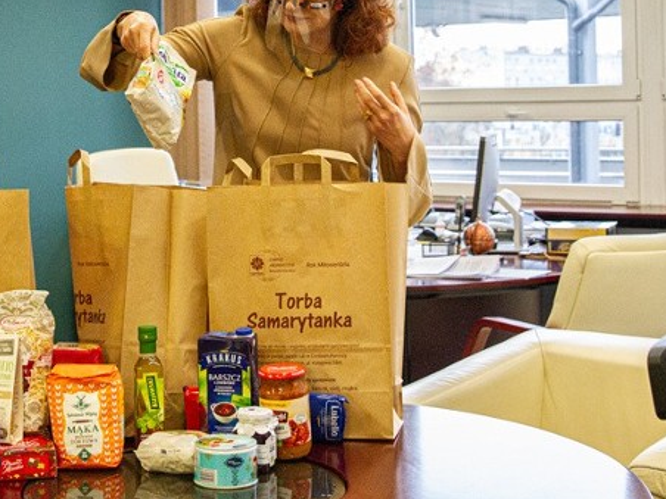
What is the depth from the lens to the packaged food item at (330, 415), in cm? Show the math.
Edge pixels: (328, 393), (328, 444)
Real span across the view ≈ 7.0 cm
Apparent span = 444 - 393 = 51 px
Focal length ≈ 1260 px
Depth = focal length × real span / apparent span = 1260 × 7.0 / 51 = 172.9 cm
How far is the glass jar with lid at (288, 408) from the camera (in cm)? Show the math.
Edge pixels: (282, 361), (288, 460)
Real span across the view ≈ 13.0 cm
Apparent span = √((288 - 282)² + (460 - 361)²) = 99 px
Depth = focal length × real span / apparent span = 1260 × 13.0 / 99 = 165.5 cm
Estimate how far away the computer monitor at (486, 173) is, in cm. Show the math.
Edge pixels: (491, 134), (482, 221)
Real span across the view ≈ 32.2 cm
Apparent span = √((491 - 482)² + (221 - 134)²) = 87 px
Depth = focal length × real span / apparent span = 1260 × 32.2 / 87 = 466.3 cm
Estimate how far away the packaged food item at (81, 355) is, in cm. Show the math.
Edge pixels: (51, 354), (103, 352)
Real span across the view ≈ 7.2 cm
Apparent span = √((103 - 51)² + (354 - 352)²) = 52 px
Depth = focal length × real span / apparent span = 1260 × 7.2 / 52 = 174.5 cm
